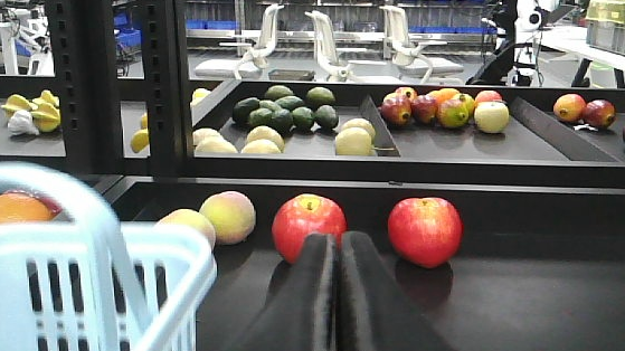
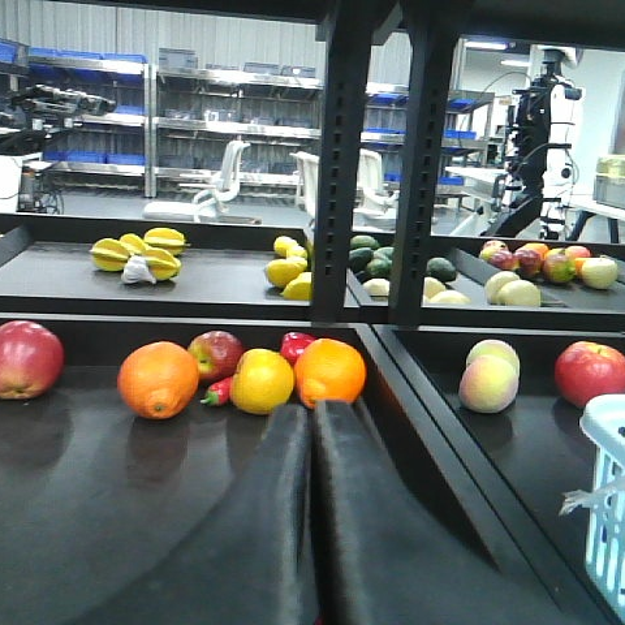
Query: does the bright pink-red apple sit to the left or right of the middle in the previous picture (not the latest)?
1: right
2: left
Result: 1
